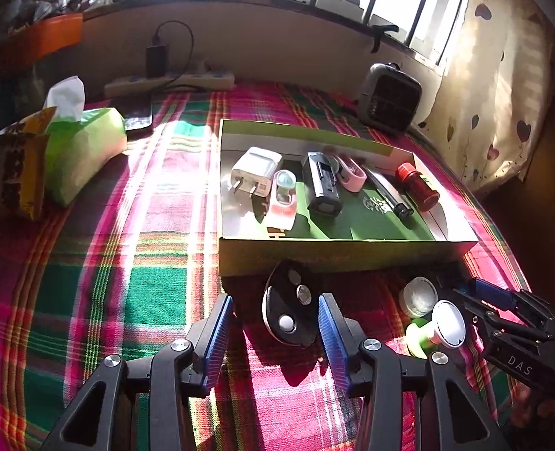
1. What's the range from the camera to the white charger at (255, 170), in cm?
It's 17.7 centimetres away.
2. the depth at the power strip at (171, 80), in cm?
About 33.0 centimetres.
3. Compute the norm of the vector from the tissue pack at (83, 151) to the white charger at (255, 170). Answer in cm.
It's about 14.9 centimetres.
